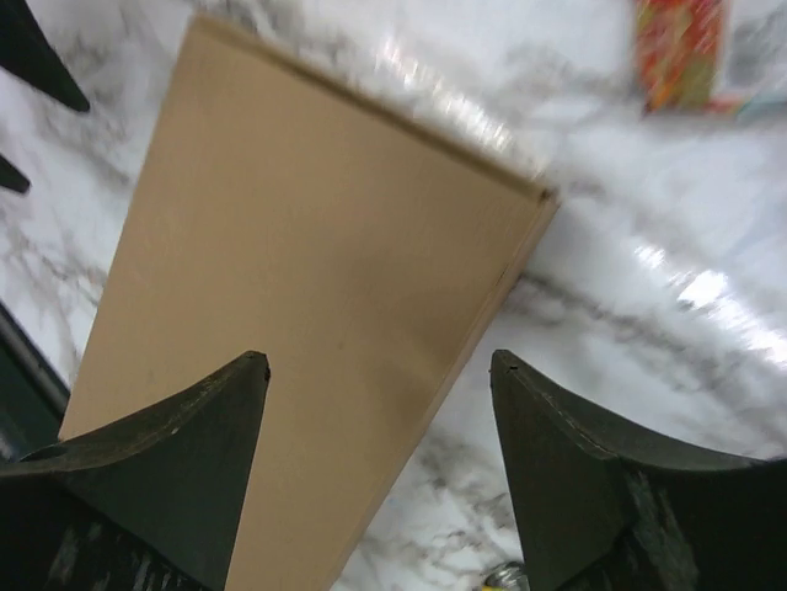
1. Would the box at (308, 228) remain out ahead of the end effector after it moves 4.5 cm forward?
yep
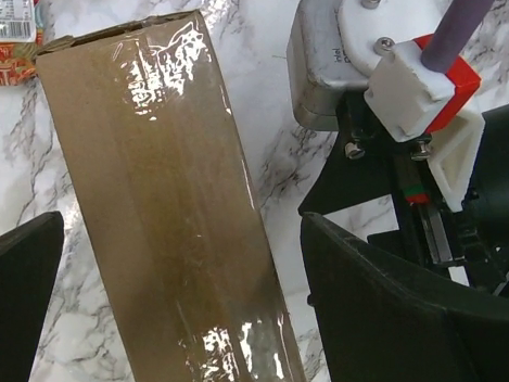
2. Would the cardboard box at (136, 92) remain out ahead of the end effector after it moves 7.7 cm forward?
nope
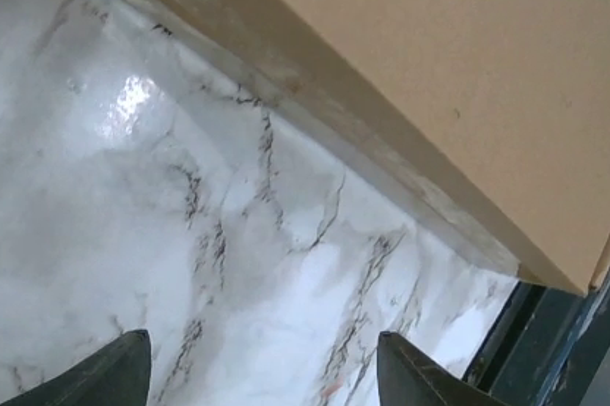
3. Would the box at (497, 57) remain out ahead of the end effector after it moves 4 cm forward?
yep
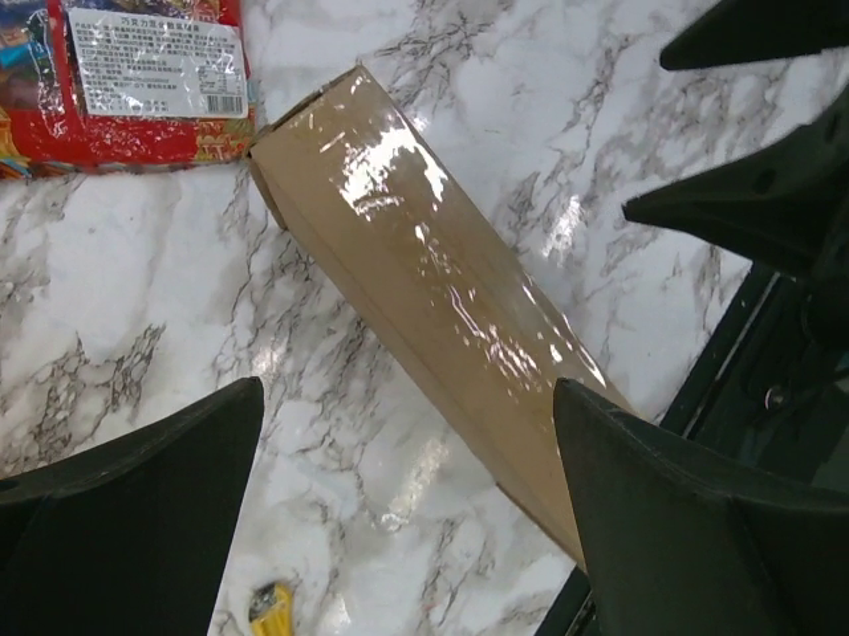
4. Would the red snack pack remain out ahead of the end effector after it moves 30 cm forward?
nope
